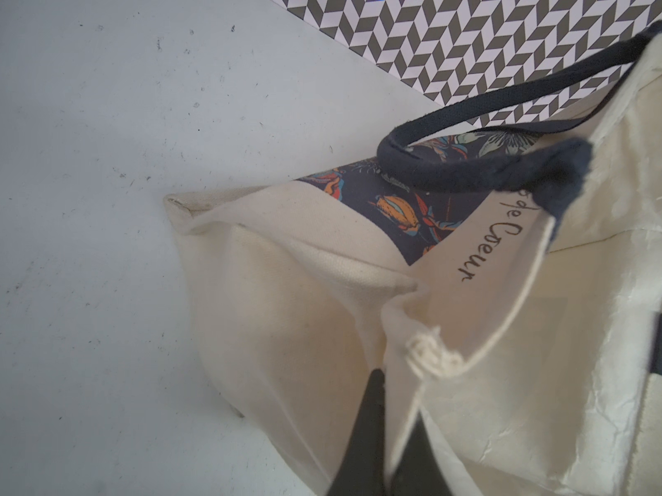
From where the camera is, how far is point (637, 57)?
0.148m

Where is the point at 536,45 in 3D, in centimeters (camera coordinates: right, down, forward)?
(33.9, -31.2, 43.3)

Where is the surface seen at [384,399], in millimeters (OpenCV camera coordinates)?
(15, 39, 75)

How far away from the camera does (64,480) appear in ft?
0.526

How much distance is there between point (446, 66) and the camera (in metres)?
0.470

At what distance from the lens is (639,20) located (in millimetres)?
389

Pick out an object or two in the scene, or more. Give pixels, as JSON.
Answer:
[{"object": "tote bag", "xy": [290, 280]}, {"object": "dark floral panel", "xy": [397, 205]}, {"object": "navy handle", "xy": [482, 172]}]

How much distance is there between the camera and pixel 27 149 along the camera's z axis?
0.742 ft

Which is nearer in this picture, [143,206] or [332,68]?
[143,206]

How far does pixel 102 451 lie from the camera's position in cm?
17.1

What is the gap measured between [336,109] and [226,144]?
0.187 metres

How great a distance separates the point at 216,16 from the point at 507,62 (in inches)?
17.89

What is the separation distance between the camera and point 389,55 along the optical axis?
46.6cm

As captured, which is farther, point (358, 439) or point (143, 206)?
point (143, 206)

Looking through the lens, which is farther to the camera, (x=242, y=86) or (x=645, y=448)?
(x=242, y=86)

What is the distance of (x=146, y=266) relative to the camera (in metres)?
0.225

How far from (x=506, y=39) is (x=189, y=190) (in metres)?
0.519

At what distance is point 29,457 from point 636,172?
38.9 cm
